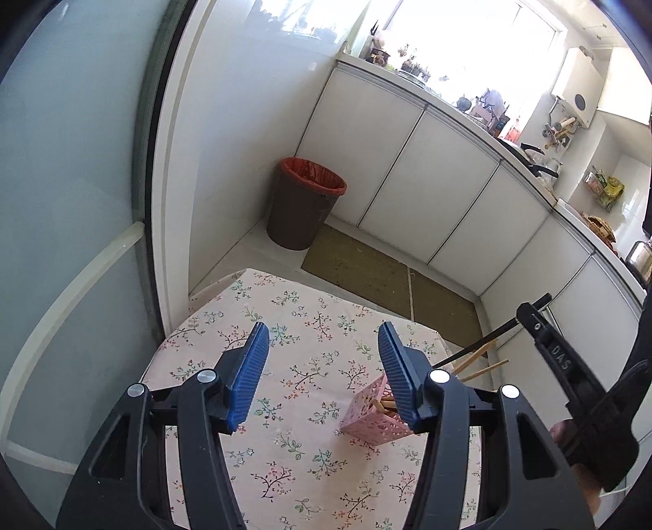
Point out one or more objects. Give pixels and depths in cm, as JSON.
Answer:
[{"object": "cream cloth", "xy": [302, 326], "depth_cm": 42.4}]

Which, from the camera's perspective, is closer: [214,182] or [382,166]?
[214,182]

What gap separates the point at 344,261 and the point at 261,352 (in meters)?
0.986

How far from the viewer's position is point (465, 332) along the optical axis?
107.1 cm

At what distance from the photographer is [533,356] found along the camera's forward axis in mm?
695

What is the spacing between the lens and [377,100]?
822mm

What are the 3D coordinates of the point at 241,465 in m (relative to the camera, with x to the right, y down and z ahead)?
(-0.104, 0.245, 0.223)

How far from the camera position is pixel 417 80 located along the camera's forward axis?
110.6cm

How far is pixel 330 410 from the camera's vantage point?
331 mm

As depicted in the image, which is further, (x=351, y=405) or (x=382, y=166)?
(x=382, y=166)

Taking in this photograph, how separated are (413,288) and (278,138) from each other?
880 mm

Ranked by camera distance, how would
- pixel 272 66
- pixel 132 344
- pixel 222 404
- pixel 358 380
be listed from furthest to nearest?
pixel 272 66 > pixel 358 380 > pixel 132 344 > pixel 222 404

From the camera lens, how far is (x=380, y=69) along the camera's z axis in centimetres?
72.8

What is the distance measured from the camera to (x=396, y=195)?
41.07 inches

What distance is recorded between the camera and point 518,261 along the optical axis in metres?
1.009

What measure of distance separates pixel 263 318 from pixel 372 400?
222 millimetres

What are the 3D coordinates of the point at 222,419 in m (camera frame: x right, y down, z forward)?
(-0.031, 0.046, 0.060)

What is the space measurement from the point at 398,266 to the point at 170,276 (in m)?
1.106
